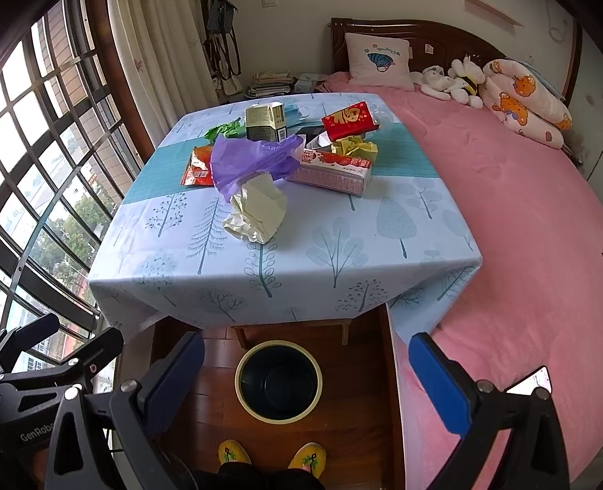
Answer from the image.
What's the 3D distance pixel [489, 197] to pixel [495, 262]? 24.7 centimetres
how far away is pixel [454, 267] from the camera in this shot 28.6 centimetres
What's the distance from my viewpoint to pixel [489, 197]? 54.4 centimetres
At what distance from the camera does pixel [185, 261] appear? 31.5 centimetres
